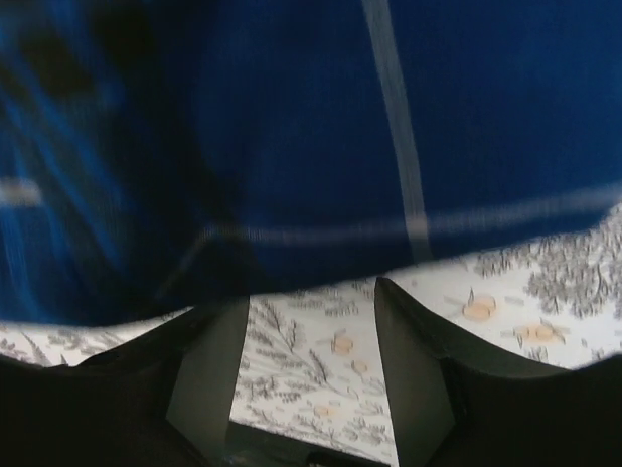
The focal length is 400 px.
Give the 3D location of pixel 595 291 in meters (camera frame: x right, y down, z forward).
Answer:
(0.108, 0.022, 0.148)

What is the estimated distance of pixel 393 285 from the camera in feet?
0.432

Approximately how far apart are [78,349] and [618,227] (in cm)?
29.9

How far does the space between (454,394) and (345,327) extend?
0.127 meters

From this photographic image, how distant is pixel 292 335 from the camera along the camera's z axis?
7.96 inches

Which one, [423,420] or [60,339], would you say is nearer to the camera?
[423,420]

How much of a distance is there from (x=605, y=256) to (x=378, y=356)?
107mm

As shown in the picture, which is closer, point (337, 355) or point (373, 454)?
point (337, 355)

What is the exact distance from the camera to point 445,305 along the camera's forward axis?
16.8 centimetres

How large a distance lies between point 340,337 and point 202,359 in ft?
0.379

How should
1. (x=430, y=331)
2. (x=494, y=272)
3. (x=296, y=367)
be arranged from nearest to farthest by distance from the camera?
(x=430, y=331), (x=494, y=272), (x=296, y=367)

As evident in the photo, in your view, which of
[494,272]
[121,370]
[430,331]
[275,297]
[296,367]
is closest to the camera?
[121,370]

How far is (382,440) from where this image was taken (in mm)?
248

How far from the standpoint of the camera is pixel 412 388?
0.303 ft

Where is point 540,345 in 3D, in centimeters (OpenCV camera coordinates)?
(10.1, 4.9, 17.0)

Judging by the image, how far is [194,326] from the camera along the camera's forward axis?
0.097 metres

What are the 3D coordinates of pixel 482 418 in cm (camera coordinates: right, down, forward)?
(2.4, 2.6, 5.4)

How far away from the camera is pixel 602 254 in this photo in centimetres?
13.8

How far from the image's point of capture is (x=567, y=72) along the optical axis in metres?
0.104

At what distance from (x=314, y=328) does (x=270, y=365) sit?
0.046 m

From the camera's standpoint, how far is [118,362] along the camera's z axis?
71 millimetres

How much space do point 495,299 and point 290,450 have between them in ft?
0.660

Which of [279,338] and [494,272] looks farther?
[279,338]
